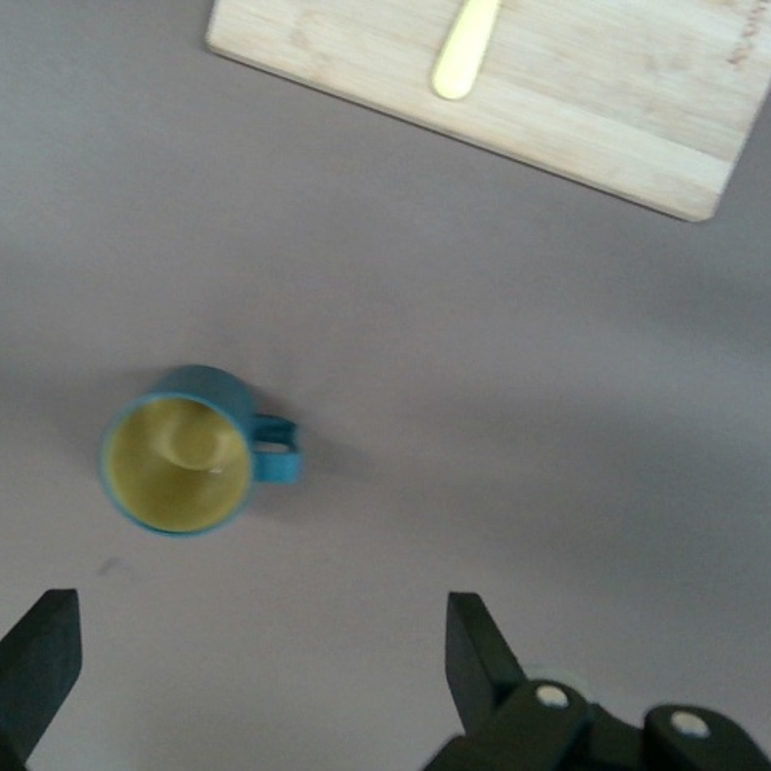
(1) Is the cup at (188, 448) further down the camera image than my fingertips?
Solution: no
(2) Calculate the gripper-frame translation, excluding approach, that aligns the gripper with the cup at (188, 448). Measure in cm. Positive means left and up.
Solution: (+6.4, +0.4)
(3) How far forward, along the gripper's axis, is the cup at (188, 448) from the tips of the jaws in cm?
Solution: 24.6
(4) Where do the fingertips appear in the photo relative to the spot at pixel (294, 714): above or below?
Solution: above
